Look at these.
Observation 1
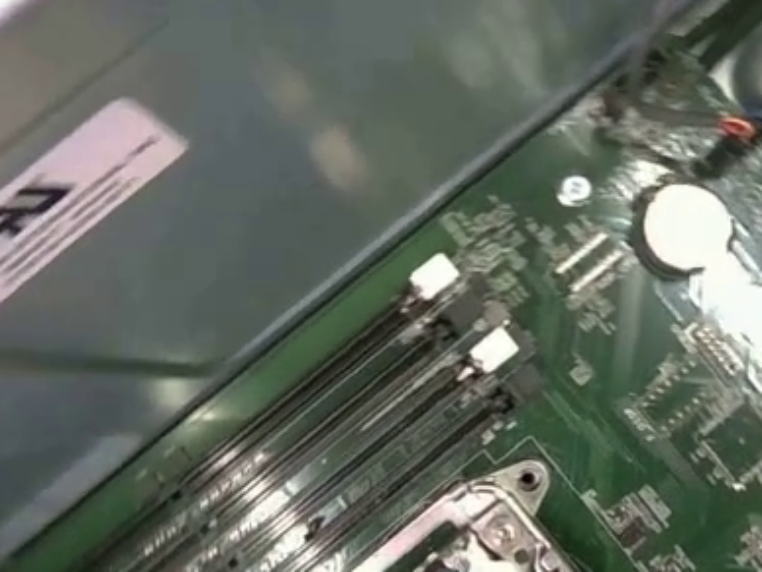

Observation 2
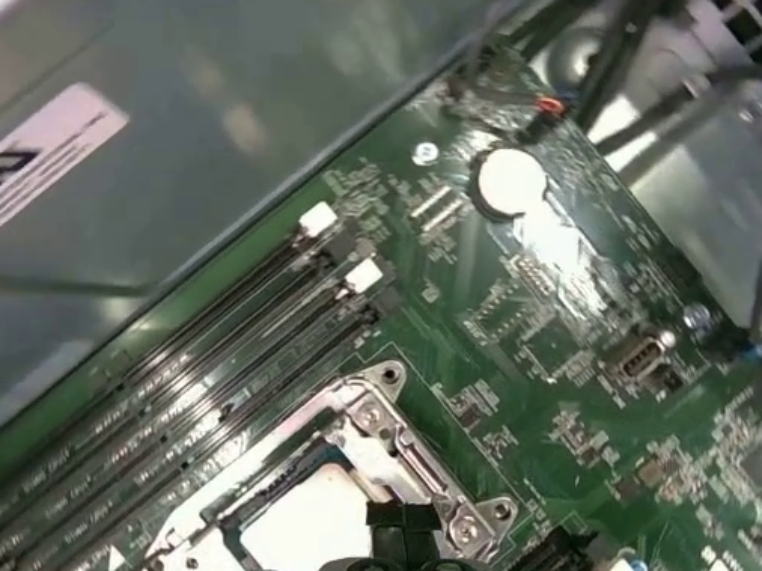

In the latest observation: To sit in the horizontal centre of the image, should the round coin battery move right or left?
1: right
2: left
2: left
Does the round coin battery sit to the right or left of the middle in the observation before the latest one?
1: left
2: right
2: right
